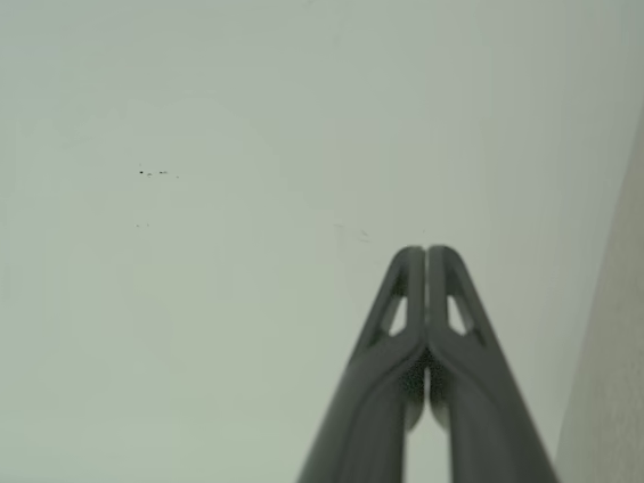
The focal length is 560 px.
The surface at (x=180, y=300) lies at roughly 86 centimeters from the camera.
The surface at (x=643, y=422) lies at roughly 34 centimeters from the camera.
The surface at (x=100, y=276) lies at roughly 86 centimeters from the camera.
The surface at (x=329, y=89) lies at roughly 61 centimeters from the camera.
